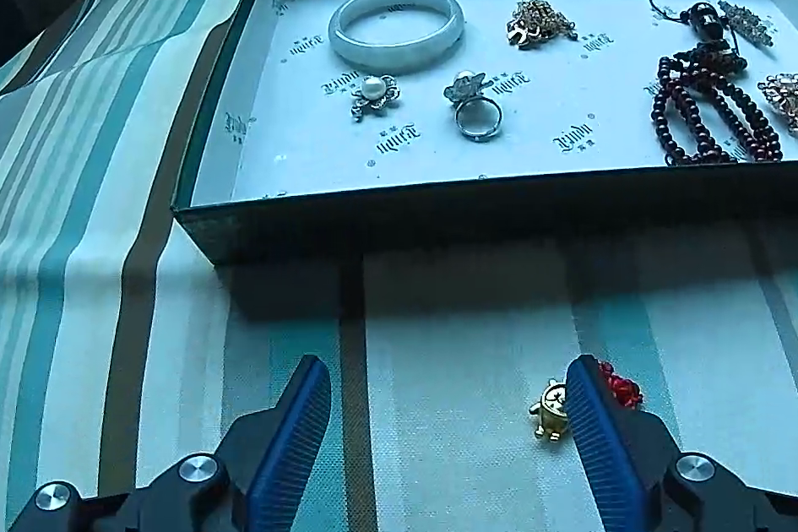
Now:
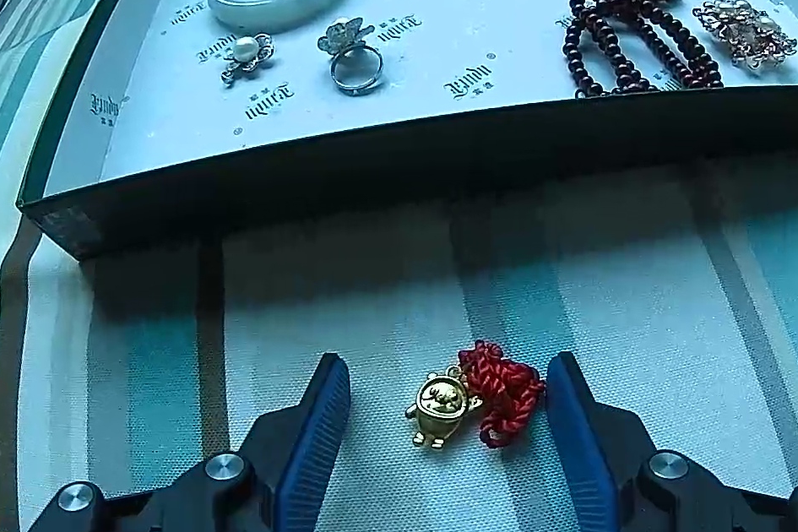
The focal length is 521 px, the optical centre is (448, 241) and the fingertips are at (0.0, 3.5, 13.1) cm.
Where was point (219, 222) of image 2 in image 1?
[353, 242]
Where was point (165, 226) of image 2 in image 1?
[303, 242]
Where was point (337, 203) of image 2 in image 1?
[469, 236]
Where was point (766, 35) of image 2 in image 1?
out of view
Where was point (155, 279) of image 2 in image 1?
[295, 289]
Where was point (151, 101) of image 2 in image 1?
[279, 125]
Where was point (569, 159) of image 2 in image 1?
[659, 212]
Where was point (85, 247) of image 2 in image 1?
[229, 254]
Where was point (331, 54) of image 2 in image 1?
[453, 102]
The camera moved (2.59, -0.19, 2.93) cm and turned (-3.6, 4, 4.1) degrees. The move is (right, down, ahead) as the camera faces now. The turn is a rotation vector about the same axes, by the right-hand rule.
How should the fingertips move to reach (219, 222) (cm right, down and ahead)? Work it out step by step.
Same point in image 1: (353, 242)
Lens distortion: too large to triangulate
Depth ≈ 14.1 cm
Right of the camera ≈ -6.6 cm
Down from the camera ≈ -0.5 cm
From the fingertips = (right, down, depth) − fingertips = (-6.6, -0.5, 14.1) − (0.0, 3.5, 13.1) = (-6.6, -4.0, 1.0) cm
Between the fingers? no
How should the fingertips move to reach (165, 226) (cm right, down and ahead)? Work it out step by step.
Same point in image 1: (303, 242)
Lens distortion: too large to triangulate
Depth ≈ 13.6 cm
Right of the camera ≈ -8.3 cm
Down from the camera ≈ -0.4 cm
From the fingertips = (right, down, depth) − fingertips = (-8.3, -0.4, 13.6) − (0.0, 3.5, 13.1) = (-8.3, -3.9, 0.5) cm
Between the fingers? no
